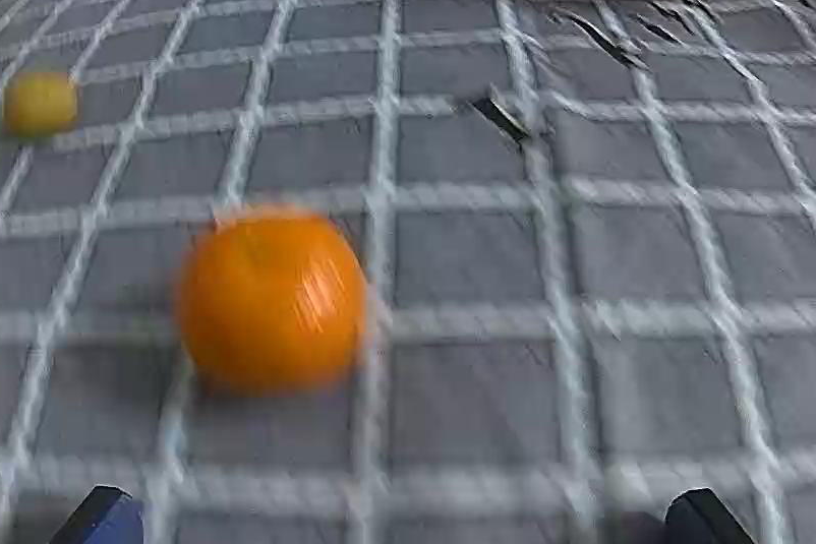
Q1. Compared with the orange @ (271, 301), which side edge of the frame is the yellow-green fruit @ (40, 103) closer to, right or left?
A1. left

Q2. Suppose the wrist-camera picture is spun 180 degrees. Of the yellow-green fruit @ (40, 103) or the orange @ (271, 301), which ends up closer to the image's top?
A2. the orange

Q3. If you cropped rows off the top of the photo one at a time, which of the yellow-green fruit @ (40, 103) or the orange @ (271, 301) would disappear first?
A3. the yellow-green fruit

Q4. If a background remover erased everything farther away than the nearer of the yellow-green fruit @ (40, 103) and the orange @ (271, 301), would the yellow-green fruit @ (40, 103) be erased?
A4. yes

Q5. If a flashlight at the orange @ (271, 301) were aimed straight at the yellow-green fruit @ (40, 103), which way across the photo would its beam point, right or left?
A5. left

